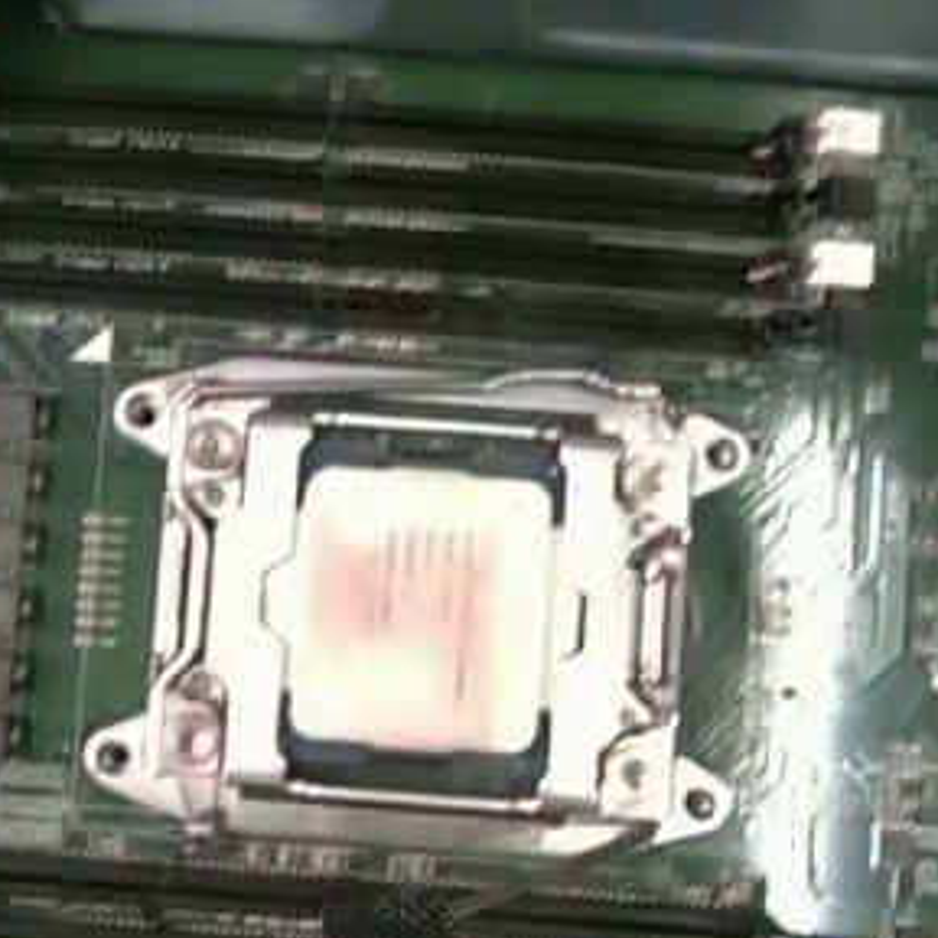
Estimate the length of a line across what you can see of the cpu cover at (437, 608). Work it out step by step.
Actual size ≈ 8.3 cm
Endpoints: (157, 593), (683, 622)
Size in pixels = √((683 − 157)² + (622 − 593)²) = 527 px
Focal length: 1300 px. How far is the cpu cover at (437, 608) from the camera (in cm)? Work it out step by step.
Depth = focal length × actual size ÷ size in pixels = 1300 × 8.3 ÷ 527 = 20.5 cm
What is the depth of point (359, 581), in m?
0.20
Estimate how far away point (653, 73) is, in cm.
21.3
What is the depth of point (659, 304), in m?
0.21
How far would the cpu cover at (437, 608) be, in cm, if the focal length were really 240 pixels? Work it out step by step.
Depth = focal length × actual size ÷ size in pixels = 240 × 8.3 ÷ 527 = 3.8 cm
